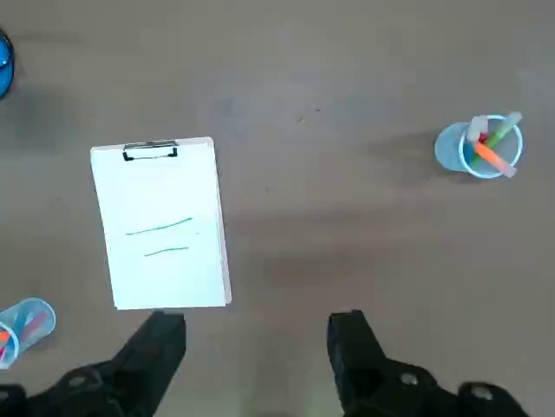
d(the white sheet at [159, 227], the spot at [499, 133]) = 22 in
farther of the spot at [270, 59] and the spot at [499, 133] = the spot at [270, 59]
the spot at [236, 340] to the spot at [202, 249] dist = 8 in
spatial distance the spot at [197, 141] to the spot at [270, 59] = 7 in
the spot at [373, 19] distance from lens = 21 in
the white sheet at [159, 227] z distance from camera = 24 in
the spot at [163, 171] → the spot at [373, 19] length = 17 in
